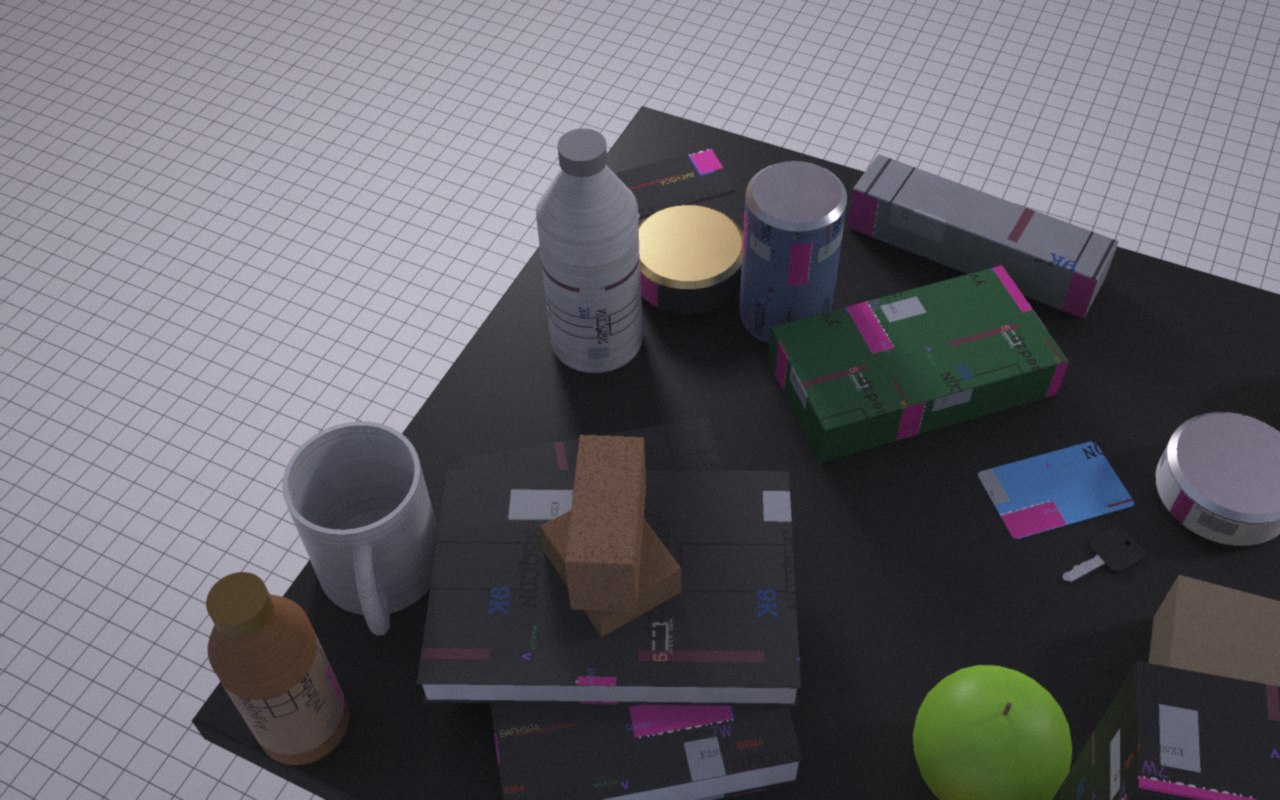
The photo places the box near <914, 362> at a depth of 34.1 in.
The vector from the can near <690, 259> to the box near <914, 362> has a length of 7.0 in.
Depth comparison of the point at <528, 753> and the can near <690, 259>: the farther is the can near <690, 259>.
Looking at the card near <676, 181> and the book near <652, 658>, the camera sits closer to the book.
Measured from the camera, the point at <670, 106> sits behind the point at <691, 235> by 50.5 in.
